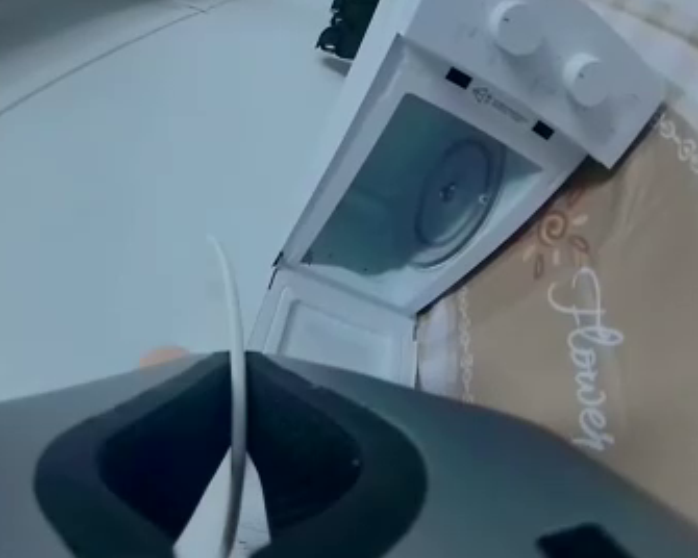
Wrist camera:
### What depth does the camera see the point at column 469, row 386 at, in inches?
Roughly 16.6 inches from the viewpoint.

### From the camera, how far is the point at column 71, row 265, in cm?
Around 57.3 centimetres.

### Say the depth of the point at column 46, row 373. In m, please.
It's 0.463 metres away.

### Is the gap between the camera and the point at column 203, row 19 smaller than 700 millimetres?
no

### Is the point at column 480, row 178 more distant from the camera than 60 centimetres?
no

